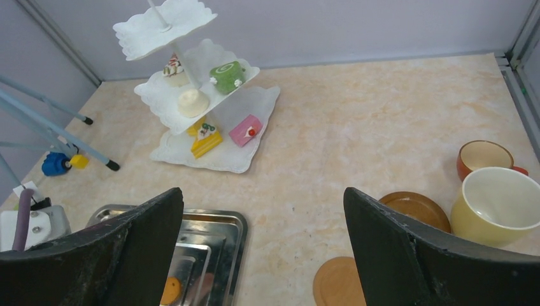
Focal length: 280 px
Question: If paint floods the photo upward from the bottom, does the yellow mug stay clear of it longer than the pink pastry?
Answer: No.

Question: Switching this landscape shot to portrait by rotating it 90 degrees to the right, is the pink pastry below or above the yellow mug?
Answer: Above.

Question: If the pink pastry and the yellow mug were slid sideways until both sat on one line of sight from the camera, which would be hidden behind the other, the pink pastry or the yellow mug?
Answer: The pink pastry.

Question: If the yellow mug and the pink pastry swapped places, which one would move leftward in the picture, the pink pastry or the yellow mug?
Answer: The yellow mug.

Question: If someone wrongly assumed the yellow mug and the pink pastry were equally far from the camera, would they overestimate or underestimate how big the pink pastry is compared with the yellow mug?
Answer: Underestimate.

